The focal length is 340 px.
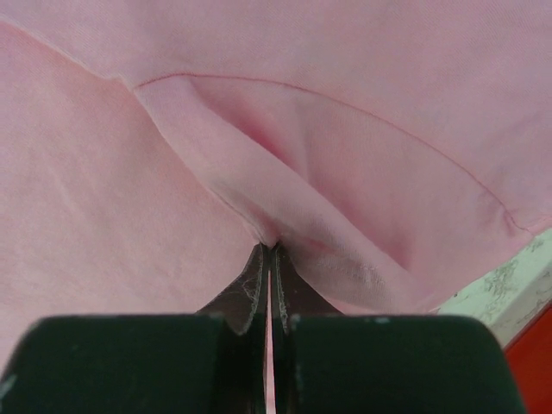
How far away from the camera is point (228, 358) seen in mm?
42

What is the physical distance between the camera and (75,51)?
4.45 inches

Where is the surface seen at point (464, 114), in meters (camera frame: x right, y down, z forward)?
(0.085, -0.042, 0.150)

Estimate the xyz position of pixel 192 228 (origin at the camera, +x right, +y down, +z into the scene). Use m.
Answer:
(-0.036, 0.009, 0.150)

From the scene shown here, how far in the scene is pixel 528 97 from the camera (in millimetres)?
152

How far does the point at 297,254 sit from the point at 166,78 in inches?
3.45

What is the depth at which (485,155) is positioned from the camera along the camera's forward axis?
15.8cm

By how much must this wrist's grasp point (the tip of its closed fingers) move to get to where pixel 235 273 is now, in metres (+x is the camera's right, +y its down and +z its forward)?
(-0.017, 0.011, 0.014)

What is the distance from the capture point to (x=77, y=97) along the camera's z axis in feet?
0.401

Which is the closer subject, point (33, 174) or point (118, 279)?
point (33, 174)

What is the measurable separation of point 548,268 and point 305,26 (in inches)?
8.19

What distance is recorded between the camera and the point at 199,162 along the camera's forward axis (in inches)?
5.11

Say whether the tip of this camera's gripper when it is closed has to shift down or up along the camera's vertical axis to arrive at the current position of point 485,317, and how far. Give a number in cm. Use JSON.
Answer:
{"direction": "down", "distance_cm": 4.9}

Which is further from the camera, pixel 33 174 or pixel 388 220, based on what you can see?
pixel 388 220

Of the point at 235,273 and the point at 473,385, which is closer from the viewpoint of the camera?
the point at 473,385

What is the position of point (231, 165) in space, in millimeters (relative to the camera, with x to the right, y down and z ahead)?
(-16, -16, 129)

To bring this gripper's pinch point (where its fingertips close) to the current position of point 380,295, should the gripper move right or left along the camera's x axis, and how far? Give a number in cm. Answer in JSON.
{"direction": "right", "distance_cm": 5.1}

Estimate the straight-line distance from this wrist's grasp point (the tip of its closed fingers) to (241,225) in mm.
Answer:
19

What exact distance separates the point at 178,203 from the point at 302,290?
0.074 meters

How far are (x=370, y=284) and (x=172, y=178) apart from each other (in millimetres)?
100

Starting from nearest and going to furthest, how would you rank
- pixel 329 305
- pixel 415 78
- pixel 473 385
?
pixel 473 385, pixel 329 305, pixel 415 78

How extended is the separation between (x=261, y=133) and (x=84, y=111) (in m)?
0.067

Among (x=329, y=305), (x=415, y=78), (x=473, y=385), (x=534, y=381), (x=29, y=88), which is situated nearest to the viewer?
(x=473, y=385)

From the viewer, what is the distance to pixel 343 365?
0.101 ft

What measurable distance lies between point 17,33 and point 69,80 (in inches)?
0.77

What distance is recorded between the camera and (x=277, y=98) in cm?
13.3

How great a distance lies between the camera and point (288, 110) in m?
0.136
